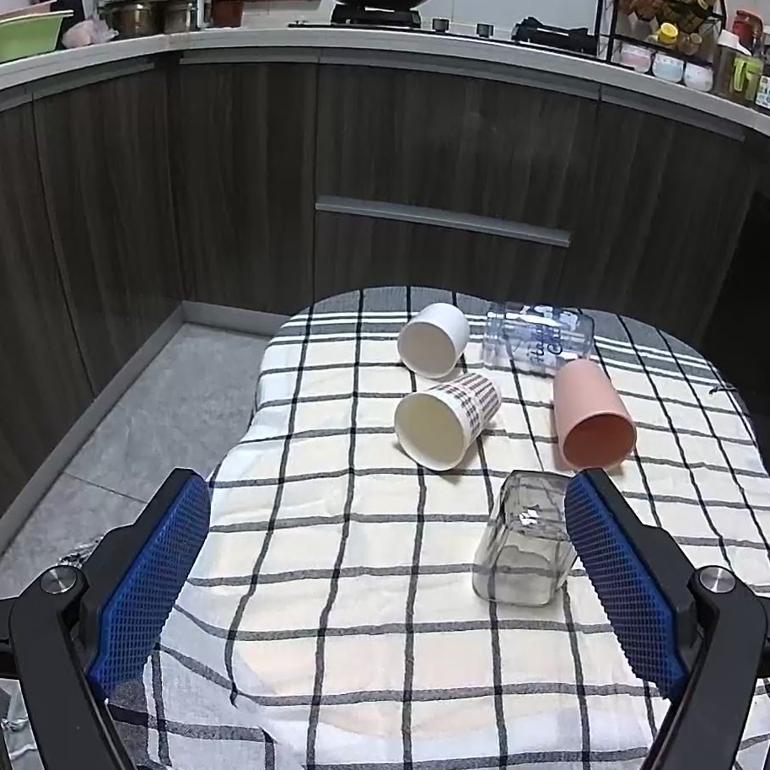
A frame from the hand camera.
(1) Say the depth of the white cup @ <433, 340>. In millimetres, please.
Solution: 544 millimetres
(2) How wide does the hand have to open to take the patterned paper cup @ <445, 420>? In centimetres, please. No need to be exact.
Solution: 7 centimetres
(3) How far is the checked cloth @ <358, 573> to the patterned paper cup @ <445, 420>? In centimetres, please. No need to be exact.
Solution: 15 centimetres
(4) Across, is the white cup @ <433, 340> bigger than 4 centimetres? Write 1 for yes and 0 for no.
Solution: 1
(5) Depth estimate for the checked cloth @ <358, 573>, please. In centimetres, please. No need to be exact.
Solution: 36 centimetres
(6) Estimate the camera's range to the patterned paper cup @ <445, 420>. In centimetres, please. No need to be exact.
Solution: 43 centimetres
